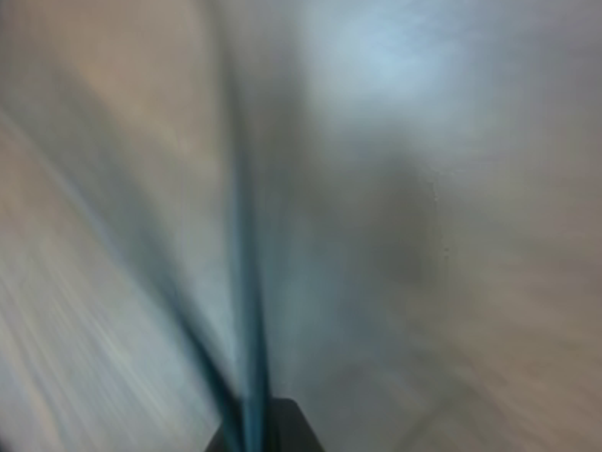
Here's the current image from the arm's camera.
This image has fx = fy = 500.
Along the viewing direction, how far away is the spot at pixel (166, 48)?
about 287 millimetres
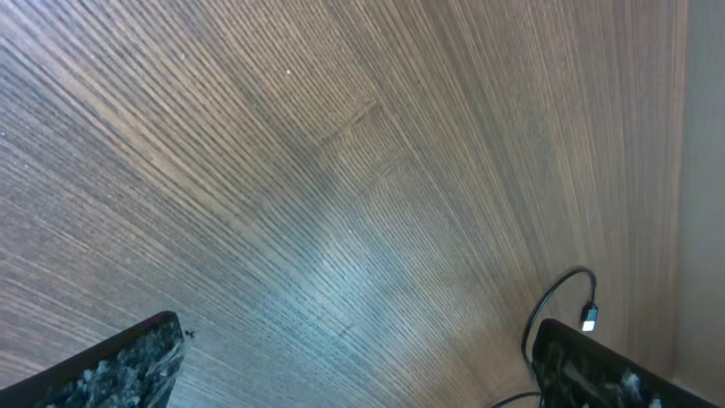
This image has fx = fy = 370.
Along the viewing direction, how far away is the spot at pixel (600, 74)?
about 271 millimetres
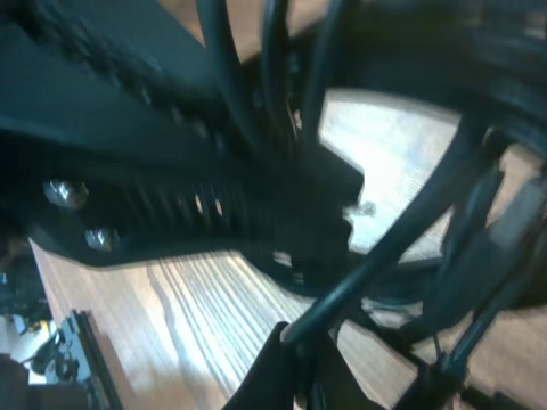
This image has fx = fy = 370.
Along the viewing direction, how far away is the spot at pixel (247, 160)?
about 77 millimetres
